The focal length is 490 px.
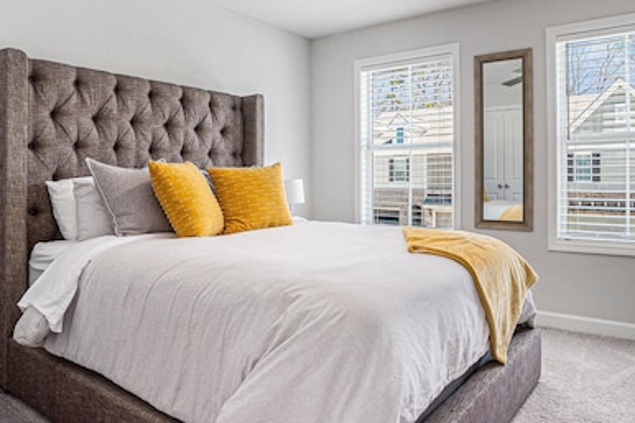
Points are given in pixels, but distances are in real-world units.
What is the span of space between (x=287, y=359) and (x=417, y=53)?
3259 mm

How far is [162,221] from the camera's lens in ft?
8.85

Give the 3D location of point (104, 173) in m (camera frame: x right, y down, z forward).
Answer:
(-1.10, -0.21, 2.63)

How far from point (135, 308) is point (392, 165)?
112 inches

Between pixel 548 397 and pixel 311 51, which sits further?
pixel 311 51

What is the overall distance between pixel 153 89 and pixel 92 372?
1825 millimetres

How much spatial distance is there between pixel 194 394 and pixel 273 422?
0.41 m

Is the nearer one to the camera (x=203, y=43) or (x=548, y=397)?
(x=548, y=397)

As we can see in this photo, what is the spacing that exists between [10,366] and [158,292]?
4.09 feet

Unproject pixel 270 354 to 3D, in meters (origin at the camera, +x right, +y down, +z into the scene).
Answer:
(-0.12, 0.38, 1.37)

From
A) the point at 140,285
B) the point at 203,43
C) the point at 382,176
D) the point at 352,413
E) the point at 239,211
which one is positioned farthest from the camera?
the point at 382,176

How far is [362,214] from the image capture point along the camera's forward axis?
4.43 m

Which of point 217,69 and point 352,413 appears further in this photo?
point 217,69

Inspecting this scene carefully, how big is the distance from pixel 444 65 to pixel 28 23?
2.86 m

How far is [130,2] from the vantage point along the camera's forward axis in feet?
10.4

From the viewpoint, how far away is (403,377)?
128cm

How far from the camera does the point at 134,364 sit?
5.99 feet

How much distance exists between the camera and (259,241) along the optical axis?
7.62 ft

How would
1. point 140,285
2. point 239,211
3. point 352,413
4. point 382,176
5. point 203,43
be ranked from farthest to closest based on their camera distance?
point 382,176
point 203,43
point 239,211
point 140,285
point 352,413

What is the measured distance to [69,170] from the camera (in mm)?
2782

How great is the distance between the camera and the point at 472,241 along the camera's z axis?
7.06ft

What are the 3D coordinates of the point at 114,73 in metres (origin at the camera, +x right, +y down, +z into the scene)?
(-1.26, -0.87, 3.08)

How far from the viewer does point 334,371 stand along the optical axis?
126 cm
